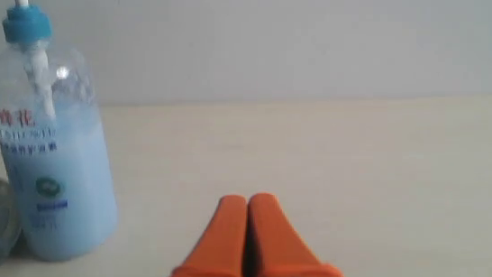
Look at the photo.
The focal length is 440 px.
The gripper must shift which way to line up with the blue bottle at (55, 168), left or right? Left.
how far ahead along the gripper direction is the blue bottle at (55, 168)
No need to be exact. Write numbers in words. Twenty-three centimetres.
